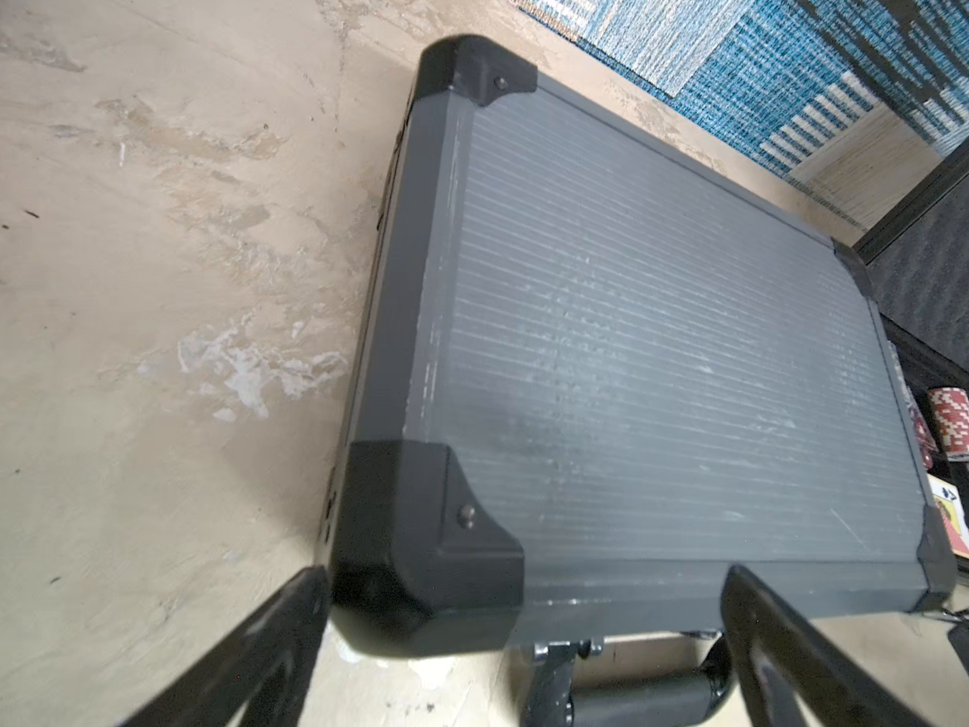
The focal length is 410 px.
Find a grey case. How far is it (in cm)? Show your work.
Location: (627, 410)
Opposite edges: (596, 106), (643, 631)
Apparent size = sqrt((643 - 596)^2 + (631 - 106)^2) = 527 px
Real size: about 20.1 cm
Distance = focal length * real size / apparent size = 410 * 20.1 / 527 = 15.6 cm
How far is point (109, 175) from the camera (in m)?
0.176
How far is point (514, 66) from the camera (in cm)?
17.5
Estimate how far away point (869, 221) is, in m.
0.612
